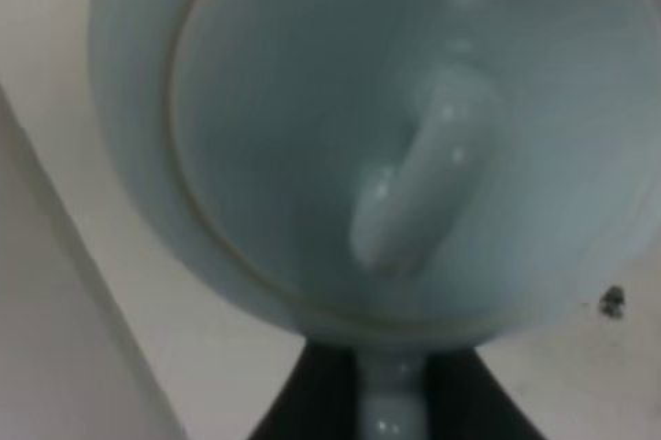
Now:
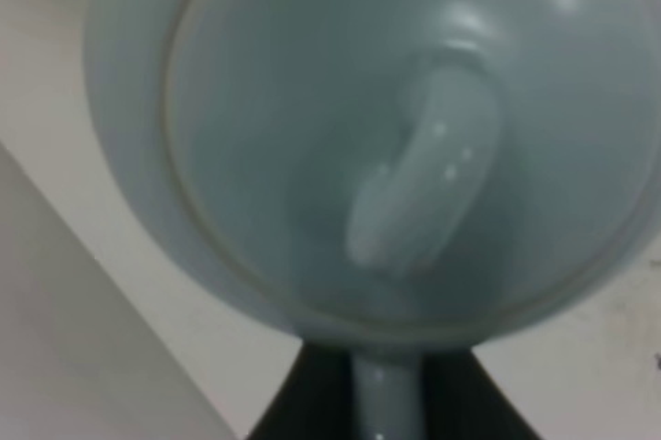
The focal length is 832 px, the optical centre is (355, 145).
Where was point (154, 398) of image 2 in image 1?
out of view
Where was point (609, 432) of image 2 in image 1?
out of view
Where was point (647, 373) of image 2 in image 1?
out of view
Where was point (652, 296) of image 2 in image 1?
out of view
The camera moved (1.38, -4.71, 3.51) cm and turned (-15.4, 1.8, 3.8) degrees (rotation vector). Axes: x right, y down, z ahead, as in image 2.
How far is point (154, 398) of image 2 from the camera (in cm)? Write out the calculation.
Same point in image 1: out of view, so can't triangulate
Depth by eye: about 36.7 cm
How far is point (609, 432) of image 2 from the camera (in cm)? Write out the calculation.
Same point in image 1: out of view, so can't triangulate
Depth by eye: about 30.3 cm
